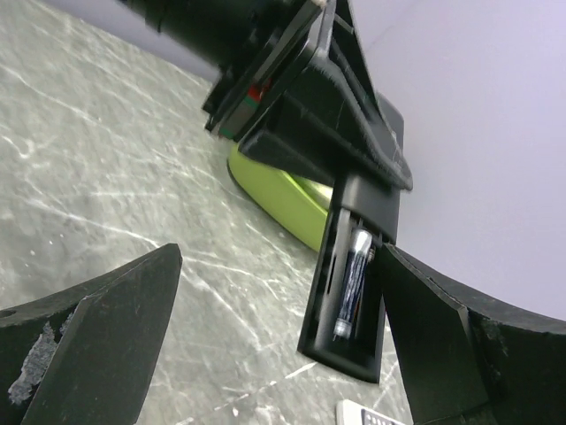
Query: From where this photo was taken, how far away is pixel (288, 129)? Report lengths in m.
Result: 0.15 meters
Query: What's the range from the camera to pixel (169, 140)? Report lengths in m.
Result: 0.45 meters
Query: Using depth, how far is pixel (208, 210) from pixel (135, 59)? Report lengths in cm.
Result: 26 centimeters
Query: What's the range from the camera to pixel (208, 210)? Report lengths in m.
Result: 0.43 meters
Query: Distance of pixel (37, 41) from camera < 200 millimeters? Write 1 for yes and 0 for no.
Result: 0
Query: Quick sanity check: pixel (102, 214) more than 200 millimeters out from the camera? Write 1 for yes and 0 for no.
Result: 1
